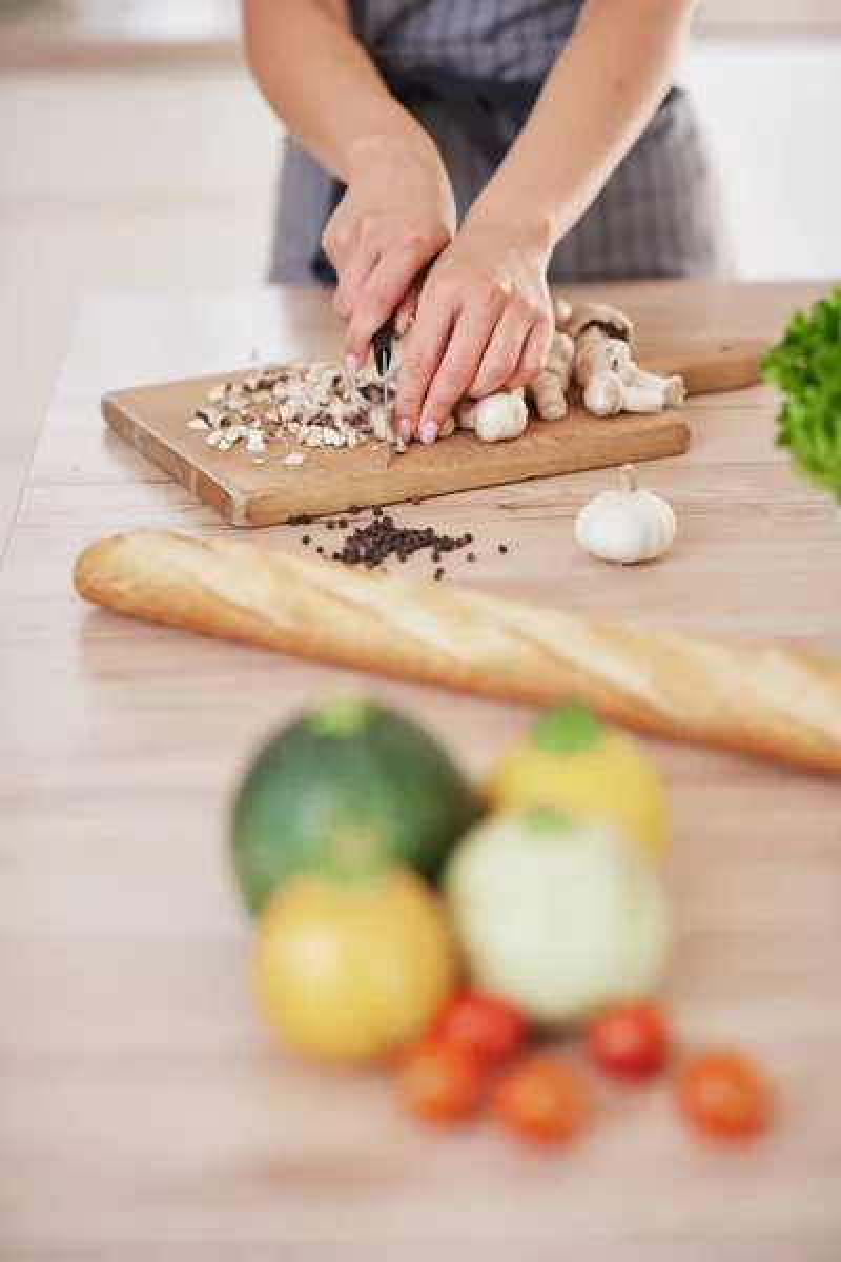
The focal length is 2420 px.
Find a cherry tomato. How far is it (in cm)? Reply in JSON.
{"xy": [724, 1094], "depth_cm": 96.6}
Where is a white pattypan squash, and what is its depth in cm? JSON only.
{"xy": [558, 913], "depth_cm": 97.7}
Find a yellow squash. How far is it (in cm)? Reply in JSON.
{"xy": [352, 964], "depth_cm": 96.8}
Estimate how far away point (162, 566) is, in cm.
135.0
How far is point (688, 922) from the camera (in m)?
1.09
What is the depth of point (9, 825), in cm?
117.4
